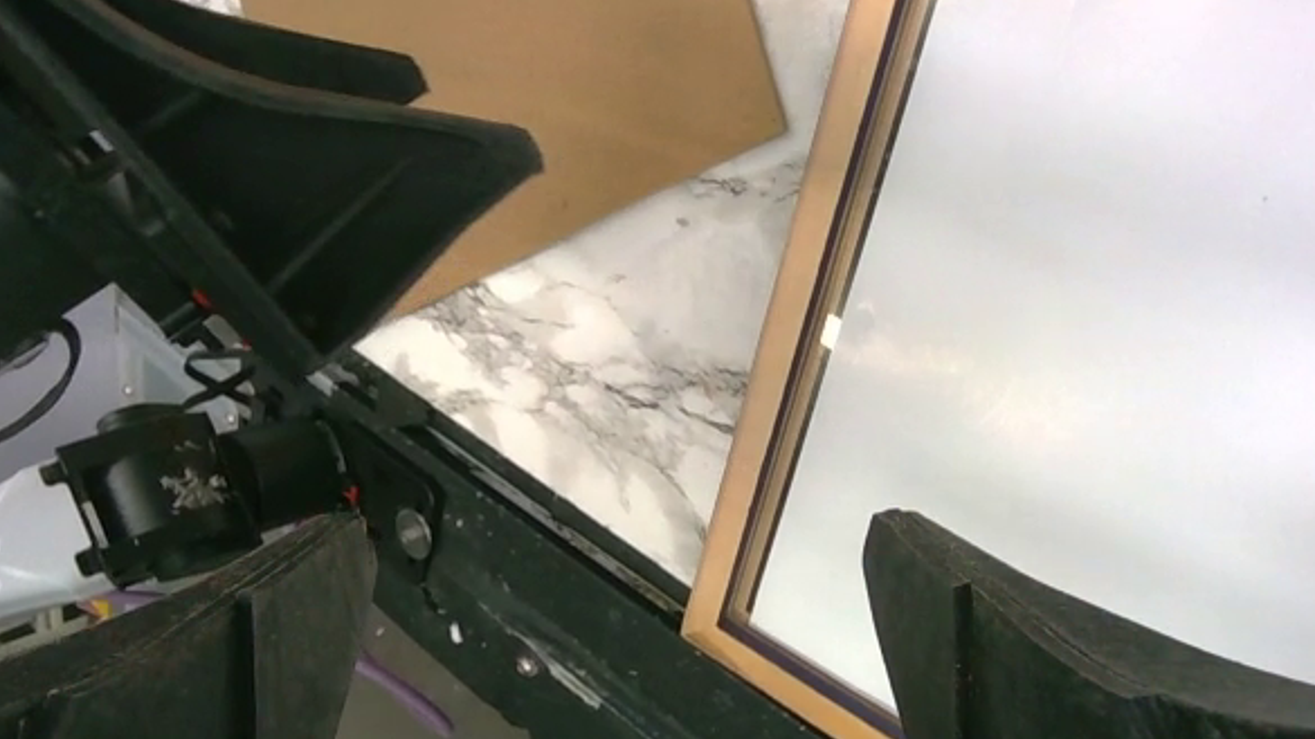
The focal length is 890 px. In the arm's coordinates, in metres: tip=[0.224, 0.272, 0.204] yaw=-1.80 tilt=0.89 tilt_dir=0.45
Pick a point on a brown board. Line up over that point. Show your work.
Brown board: pixel (565, 5)
Going straight down, the gripper lands at: (986, 372)
Gap right in the picture ≈ -0.179 m
Gap up in the picture ≈ 0.139 m
Picture right, in the arm's axes = (cos(yaw), sin(yaw)) = (cos(-1.80), sin(-1.80)) = (-0.227, -0.974)
Picture up, in the arm's axes = (-sin(yaw), cos(yaw)) = (0.974, -0.227)
Move = gap right * picture right + gap up * picture up = -0.179 * (-0.227, -0.974) + 0.139 * (0.974, -0.227) = (0.176, 0.143) m
New position = tip + move = (0.224, 0.272) + (0.176, 0.143) = (0.400, 0.415) m
Length of the move = sqrt(0.176^2 + 0.143^2) = 0.227 m
Already lined up (within 0.02 m)? 0.227 >= 0.02, so no
